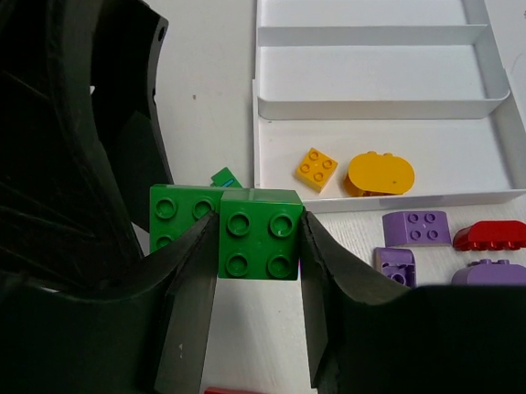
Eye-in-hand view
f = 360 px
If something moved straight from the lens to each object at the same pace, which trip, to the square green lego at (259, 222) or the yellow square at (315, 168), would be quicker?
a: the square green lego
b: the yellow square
a: the square green lego
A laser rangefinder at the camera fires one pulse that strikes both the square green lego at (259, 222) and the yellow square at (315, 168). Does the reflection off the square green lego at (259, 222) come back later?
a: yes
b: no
b: no
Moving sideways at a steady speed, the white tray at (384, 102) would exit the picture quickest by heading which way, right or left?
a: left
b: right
b: right
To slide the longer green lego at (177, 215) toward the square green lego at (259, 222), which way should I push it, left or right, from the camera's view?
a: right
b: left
a: right
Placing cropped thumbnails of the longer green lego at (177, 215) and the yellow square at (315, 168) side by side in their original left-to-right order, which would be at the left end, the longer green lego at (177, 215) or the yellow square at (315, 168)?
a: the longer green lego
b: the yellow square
a: the longer green lego
